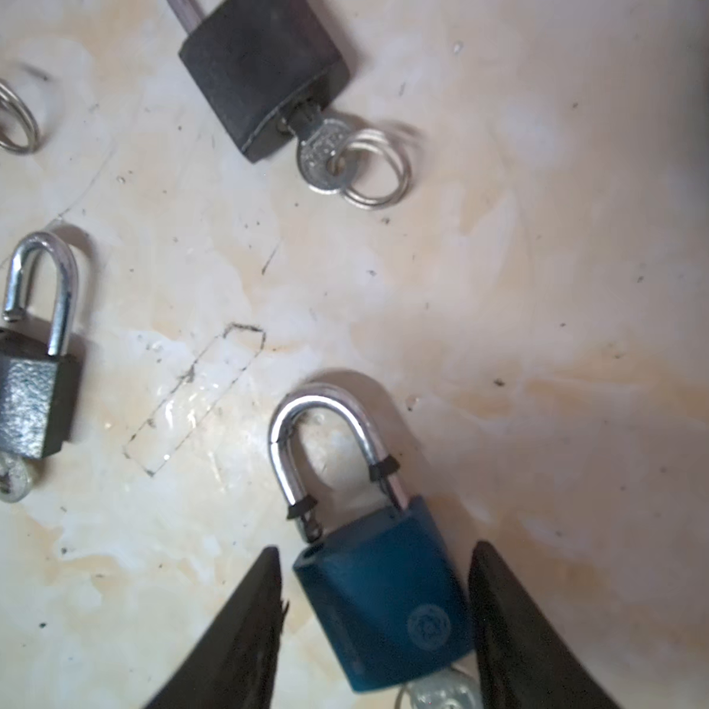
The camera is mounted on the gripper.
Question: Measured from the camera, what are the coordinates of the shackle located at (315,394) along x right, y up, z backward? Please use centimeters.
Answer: (-1.5, -1.2, -10.4)

